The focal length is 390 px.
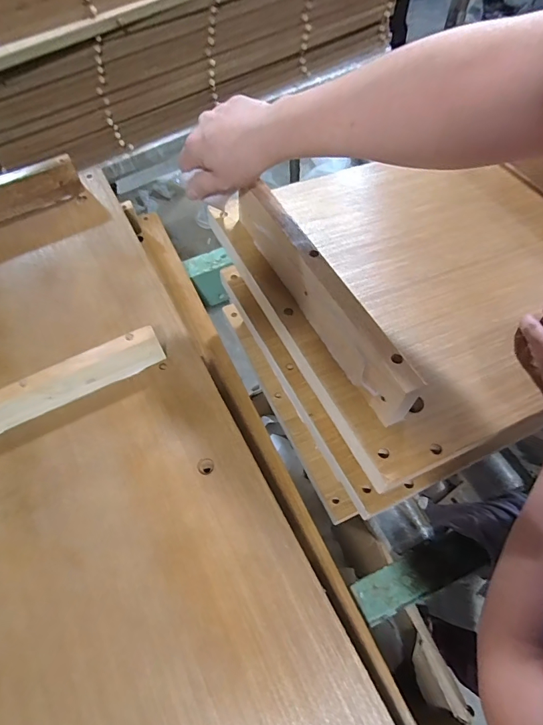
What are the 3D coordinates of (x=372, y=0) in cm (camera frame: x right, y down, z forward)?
(26.0, -92.4, 115.1)

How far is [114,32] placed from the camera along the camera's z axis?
34.14 inches

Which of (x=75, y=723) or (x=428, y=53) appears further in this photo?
(x=75, y=723)

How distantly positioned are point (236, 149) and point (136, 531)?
402 mm

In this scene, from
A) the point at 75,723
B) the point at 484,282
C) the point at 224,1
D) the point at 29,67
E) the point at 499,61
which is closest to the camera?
the point at 499,61

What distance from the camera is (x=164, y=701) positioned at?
334 mm

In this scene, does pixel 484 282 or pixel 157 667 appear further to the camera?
pixel 484 282

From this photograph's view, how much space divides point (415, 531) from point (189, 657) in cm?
31.3

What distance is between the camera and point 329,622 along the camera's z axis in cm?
36.5

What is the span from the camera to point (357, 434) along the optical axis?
1.099ft

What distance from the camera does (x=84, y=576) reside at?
39.3 centimetres

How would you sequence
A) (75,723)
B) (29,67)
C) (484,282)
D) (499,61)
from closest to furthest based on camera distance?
(499,61) < (75,723) < (484,282) < (29,67)

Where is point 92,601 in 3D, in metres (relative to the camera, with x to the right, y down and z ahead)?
(-0.188, 0.253, 0.381)

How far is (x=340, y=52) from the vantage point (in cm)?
119.4

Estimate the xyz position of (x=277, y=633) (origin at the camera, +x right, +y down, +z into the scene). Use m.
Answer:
(0.006, 0.271, 0.362)

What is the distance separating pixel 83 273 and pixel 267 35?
82.9cm

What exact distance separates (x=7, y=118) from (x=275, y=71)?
67.6cm

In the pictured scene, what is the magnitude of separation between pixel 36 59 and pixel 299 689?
112.7 cm

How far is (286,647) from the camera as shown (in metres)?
0.356

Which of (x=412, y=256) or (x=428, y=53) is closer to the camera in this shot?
(x=428, y=53)

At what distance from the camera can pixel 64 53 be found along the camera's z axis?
0.852 meters

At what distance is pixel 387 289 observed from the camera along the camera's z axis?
441mm

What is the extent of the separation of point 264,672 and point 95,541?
0.733ft
